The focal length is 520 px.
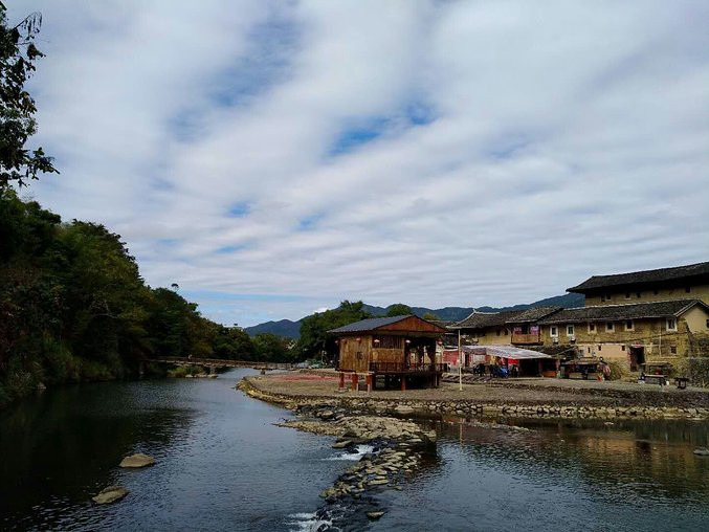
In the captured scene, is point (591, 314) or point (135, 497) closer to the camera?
point (135, 497)

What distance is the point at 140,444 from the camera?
78.6 feet

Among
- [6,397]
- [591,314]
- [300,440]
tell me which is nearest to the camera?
[300,440]

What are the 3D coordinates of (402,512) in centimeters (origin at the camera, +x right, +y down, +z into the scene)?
(139, 711, 1495)

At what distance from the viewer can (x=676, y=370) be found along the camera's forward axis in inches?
1684

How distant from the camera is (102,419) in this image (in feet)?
101

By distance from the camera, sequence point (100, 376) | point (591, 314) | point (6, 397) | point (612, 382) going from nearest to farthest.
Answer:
point (6, 397), point (612, 382), point (591, 314), point (100, 376)

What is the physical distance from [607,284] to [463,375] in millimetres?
17769

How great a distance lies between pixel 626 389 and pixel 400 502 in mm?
26980

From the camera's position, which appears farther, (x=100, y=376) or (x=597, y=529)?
(x=100, y=376)

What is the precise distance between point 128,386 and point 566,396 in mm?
42977

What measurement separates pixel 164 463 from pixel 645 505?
17.0 meters

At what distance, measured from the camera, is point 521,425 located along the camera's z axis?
29.2 metres

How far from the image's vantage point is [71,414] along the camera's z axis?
32.3 meters

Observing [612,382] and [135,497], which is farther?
[612,382]

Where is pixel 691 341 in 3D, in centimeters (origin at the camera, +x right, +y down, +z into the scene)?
(2772, 624, 4265)

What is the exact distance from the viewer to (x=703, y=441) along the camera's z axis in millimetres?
25372

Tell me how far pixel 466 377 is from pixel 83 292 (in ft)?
145

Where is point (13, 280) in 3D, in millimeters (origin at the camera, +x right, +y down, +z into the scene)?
(-19757, 821, 30050)

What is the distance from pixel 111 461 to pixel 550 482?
16.6 metres

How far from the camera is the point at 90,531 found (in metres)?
13.3

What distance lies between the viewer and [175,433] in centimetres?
2719

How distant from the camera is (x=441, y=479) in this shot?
18483 mm
